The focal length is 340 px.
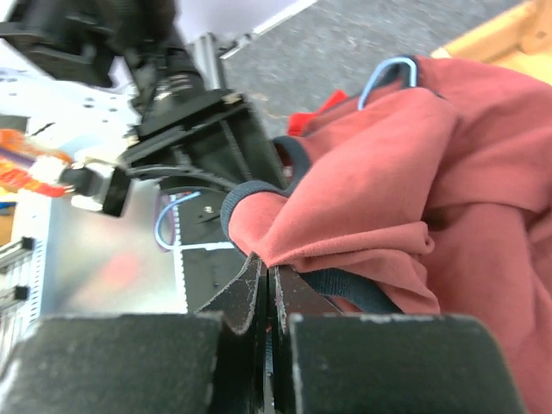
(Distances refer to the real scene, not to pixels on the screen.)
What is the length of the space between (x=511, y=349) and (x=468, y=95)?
19.3cm

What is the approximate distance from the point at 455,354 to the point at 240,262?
464 millimetres

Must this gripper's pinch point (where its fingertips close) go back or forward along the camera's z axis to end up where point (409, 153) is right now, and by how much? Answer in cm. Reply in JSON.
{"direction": "forward", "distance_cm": 4.6}

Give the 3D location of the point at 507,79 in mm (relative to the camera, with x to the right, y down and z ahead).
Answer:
(190, -104, 272)

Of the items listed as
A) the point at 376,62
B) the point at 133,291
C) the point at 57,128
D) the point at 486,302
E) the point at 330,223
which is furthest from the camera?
the point at 57,128

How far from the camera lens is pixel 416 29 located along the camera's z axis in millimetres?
483

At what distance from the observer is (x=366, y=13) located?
53.3 cm

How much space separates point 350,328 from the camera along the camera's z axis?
34 mm

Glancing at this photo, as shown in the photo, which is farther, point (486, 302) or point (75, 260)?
point (75, 260)

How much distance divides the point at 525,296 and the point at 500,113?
0.134 meters

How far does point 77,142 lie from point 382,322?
89.9 cm

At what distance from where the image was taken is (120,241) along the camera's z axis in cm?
61.2

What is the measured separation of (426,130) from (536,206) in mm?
107

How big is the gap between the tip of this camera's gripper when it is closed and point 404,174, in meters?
0.090

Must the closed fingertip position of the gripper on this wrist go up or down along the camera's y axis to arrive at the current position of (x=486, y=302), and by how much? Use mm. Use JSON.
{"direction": "down", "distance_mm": 45}

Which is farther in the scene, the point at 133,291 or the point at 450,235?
the point at 133,291

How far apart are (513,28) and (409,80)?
0.203m

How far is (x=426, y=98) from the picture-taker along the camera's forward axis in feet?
0.810

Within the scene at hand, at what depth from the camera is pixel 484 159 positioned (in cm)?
25.0

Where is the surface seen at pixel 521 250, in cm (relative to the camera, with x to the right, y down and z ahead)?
(17.6, 3.0, 23.7)

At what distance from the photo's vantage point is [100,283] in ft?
1.973

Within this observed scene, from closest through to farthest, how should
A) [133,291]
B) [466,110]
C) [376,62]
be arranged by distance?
1. [466,110]
2. [376,62]
3. [133,291]

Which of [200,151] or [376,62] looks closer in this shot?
[200,151]

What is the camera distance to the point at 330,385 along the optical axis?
3.1 centimetres

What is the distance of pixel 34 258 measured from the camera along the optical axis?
70.5 cm

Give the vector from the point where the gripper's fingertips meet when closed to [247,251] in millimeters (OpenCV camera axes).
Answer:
(-9, -2, -7)

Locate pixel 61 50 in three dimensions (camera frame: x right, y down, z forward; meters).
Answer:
(-0.167, -0.123, 0.261)
